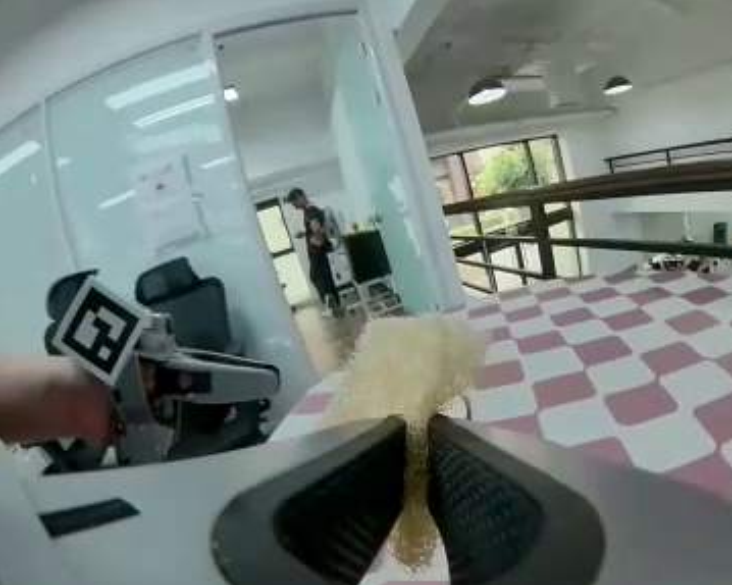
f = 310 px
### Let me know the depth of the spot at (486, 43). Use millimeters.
3539 mm

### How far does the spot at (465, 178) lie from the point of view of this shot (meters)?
5.182 m

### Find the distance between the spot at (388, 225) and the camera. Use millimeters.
2335 mm

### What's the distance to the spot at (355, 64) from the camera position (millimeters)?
1671 mm

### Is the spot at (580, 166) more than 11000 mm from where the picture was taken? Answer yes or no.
no

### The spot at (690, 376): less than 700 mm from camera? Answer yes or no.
yes

